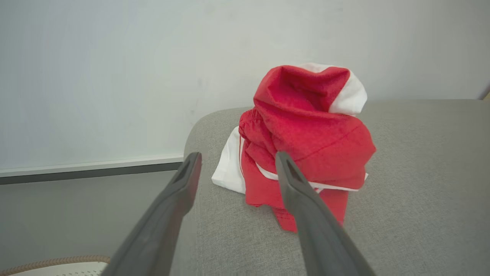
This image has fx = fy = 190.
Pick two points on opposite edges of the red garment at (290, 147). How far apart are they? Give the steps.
Real size ≈ 14.6 cm
Edge pixels: (242, 154), (371, 138)
Size in pixels = √((371 − 242)² + (154 − 138)²) = 130 px
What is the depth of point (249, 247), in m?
0.214
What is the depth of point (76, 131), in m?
0.556
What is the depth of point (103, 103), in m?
0.518
